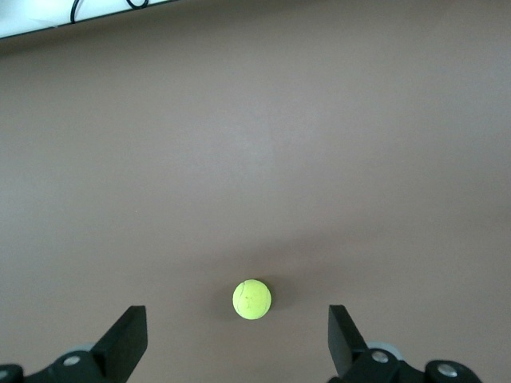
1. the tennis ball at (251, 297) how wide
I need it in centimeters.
About 6.4 centimeters
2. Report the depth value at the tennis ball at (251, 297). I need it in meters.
About 0.505 meters
